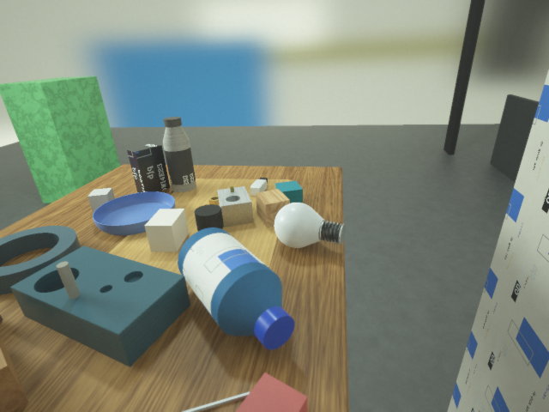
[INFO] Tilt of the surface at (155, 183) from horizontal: 90°
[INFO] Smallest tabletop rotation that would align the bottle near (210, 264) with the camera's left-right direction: 55°
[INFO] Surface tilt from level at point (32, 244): 90°
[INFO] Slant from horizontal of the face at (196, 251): 35°
